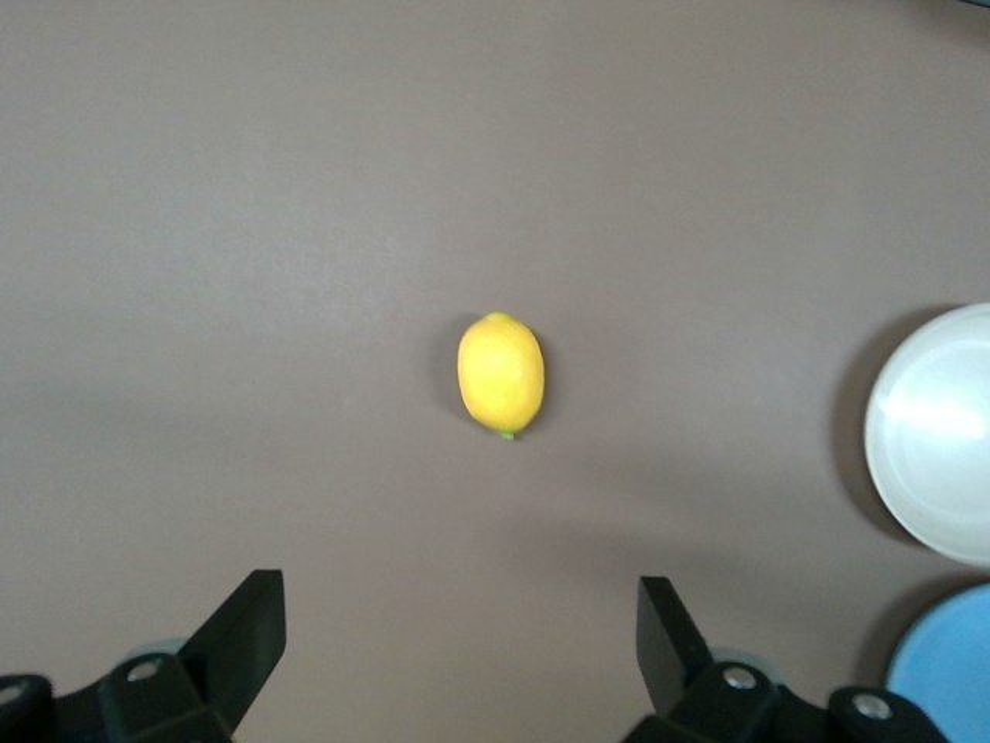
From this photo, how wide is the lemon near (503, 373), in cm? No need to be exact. 6 centimeters
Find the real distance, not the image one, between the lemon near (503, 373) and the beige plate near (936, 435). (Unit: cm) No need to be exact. 35 centimeters
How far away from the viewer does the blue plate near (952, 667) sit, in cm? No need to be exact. 47 centimeters
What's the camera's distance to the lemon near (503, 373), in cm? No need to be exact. 41 centimeters
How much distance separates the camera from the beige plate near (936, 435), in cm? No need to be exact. 47 centimeters
